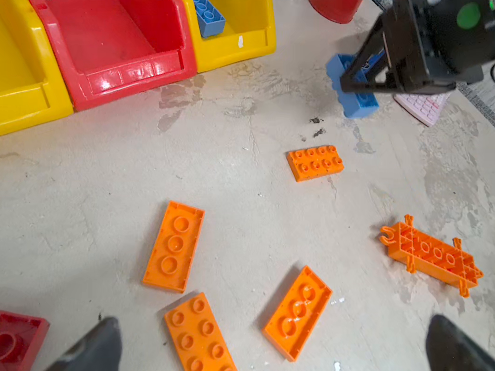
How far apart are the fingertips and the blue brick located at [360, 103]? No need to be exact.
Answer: 26 centimetres.
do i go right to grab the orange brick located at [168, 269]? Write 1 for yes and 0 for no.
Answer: 0
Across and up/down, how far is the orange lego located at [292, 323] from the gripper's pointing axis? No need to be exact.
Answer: Right 2 centimetres and down 14 centimetres.
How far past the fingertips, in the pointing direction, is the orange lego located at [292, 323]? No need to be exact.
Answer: 11 centimetres.
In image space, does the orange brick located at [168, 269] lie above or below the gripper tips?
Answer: Above.
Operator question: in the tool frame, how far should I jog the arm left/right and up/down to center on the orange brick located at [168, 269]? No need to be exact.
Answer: Left 8 centimetres and down 10 centimetres.
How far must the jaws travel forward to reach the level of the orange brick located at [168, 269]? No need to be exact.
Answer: 12 centimetres.
